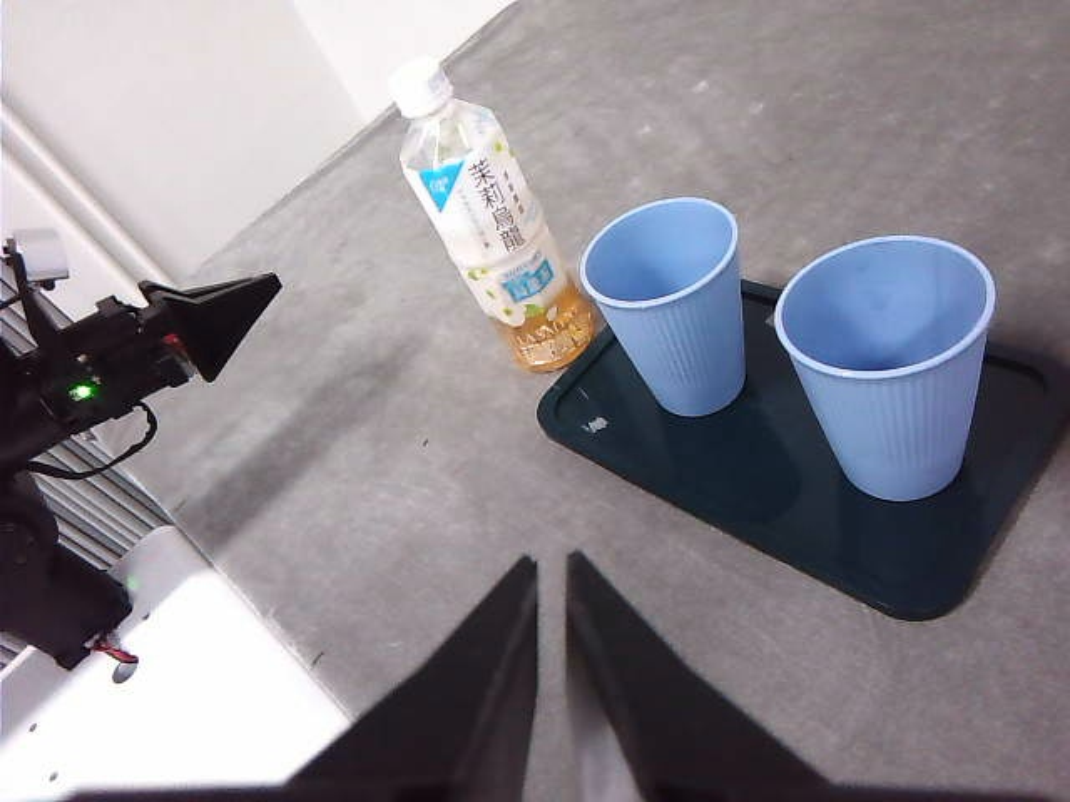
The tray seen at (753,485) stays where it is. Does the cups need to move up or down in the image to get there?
down

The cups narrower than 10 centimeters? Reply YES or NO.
YES

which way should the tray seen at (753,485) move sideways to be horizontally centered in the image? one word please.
left

